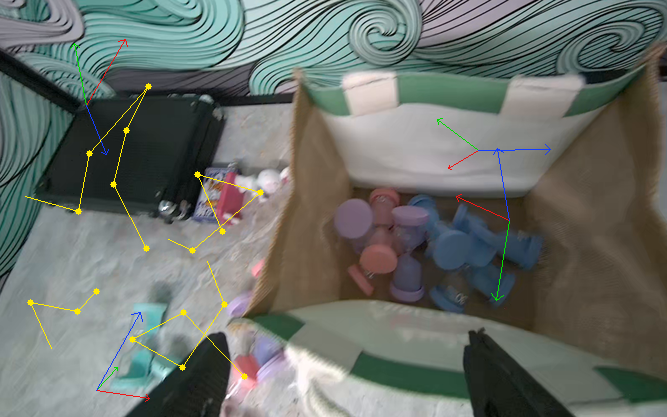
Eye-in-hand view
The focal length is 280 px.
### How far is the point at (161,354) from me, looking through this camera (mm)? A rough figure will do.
421

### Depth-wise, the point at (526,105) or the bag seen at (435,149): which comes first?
point at (526,105)

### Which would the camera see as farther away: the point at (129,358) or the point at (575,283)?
point at (129,358)

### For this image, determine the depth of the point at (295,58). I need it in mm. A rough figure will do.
485

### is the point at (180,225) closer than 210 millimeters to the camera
No.

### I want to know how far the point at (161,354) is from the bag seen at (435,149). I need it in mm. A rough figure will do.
448

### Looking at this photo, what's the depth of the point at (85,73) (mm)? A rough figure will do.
579

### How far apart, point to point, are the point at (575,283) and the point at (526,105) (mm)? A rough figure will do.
157

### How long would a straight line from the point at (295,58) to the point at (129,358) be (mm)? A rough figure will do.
507

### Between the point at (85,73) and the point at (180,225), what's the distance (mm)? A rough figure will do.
390

